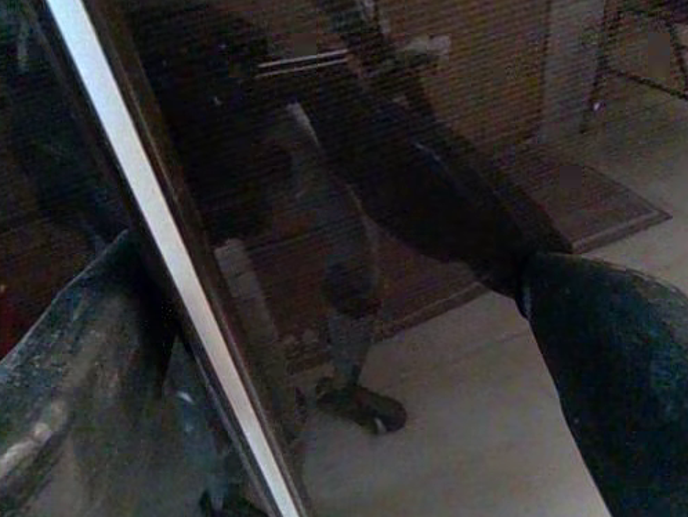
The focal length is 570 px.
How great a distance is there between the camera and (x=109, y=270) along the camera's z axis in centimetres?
7.7

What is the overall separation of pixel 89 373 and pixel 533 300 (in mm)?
75

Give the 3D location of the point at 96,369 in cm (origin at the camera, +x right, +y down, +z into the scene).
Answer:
(-2.9, 1.3, 6.5)

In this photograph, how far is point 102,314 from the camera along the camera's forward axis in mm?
69

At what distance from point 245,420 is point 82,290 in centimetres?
3.6

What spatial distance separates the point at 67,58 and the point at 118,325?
0.106 ft

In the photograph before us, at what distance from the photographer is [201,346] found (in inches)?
3.22

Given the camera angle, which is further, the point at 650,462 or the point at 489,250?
the point at 489,250

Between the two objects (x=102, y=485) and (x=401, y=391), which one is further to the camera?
(x=401, y=391)

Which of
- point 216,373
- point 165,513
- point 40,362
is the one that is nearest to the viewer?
point 40,362

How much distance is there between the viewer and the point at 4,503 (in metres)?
0.052

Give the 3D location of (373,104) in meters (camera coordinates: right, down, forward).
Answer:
(0.005, -0.024, 0.088)

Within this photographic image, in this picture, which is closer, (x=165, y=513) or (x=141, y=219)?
(x=141, y=219)

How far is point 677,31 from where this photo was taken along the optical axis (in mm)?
95

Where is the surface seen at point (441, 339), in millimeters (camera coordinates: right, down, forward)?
(20, 17, 120)

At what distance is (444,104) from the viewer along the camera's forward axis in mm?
92

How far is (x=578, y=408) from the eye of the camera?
0.272 ft

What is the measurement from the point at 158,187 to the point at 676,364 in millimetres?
64

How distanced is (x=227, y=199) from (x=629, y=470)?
0.064 m

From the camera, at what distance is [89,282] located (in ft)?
0.241

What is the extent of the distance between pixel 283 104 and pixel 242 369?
41 millimetres

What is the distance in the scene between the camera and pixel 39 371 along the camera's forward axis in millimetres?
60

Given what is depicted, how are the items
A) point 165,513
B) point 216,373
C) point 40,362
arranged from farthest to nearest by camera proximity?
1. point 165,513
2. point 216,373
3. point 40,362
